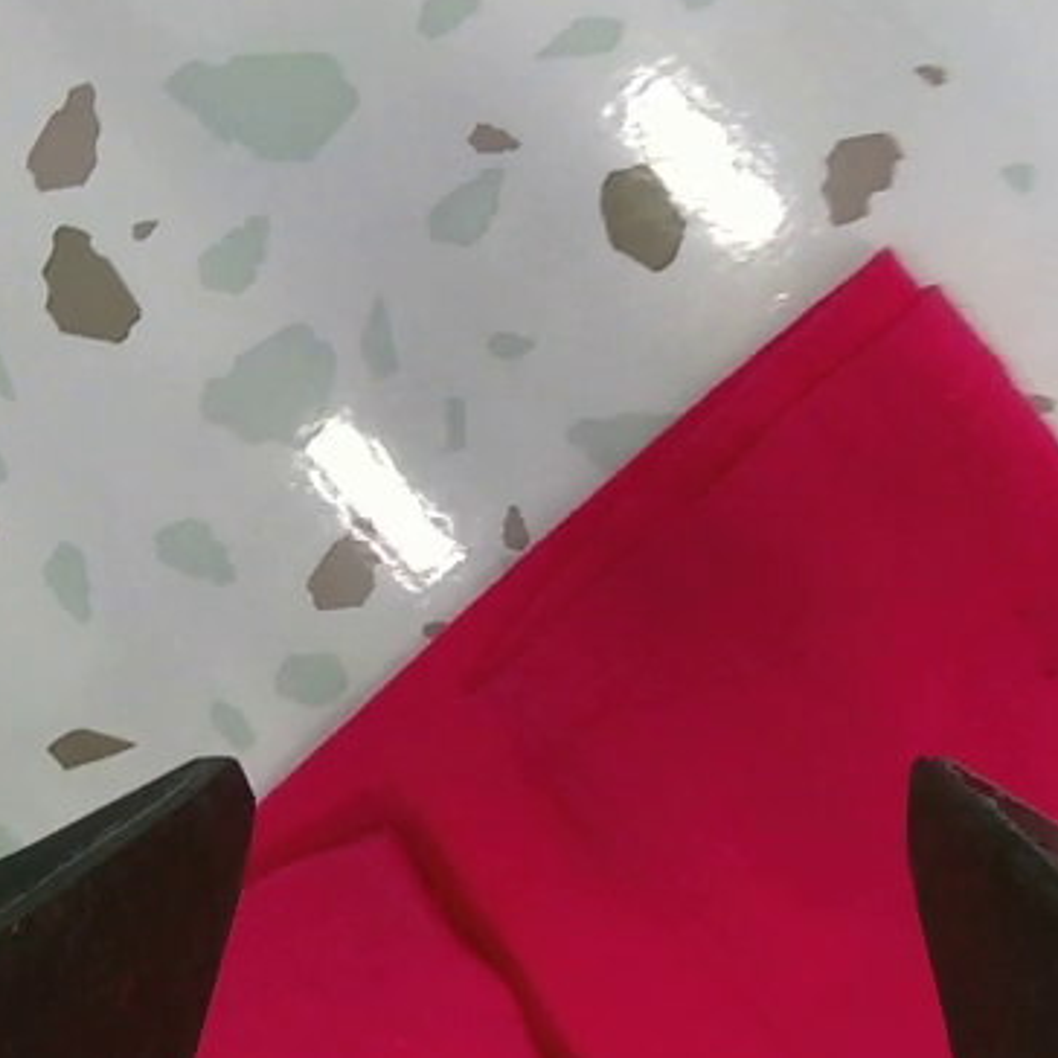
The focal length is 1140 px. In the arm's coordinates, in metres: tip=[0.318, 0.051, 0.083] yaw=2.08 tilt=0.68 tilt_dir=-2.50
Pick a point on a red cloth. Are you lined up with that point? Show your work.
Red cloth: at (594, 1024)
Where the gripper would land, going straight down: (627, 660)
Offset right in the image ≈ -0.007 m
Offset up in the image ≈ -0.078 m
Image right, in the arm's axes = (cos(yaw), sin(yaw)) = (cos(2.08), sin(2.08)) = (-0.487, 0.873)
Image up, in the arm's axes = (-sin(yaw), cos(yaw)) = (-0.873, -0.487)
Move = offset right * image right + offset up * image up = -0.007 * (-0.487, 0.873) + (-0.078) * (-0.873, -0.487) = (0.072, 0.032) m
Goal = tip + move = (0.318, 0.051) + (0.072, 0.032) = (0.390, 0.083) m
Length of the move = sqrt(0.072^2 + 0.032^2) = 0.079 m
Lined up (within 0.02 m)? 0.079 >= 0.02, so no
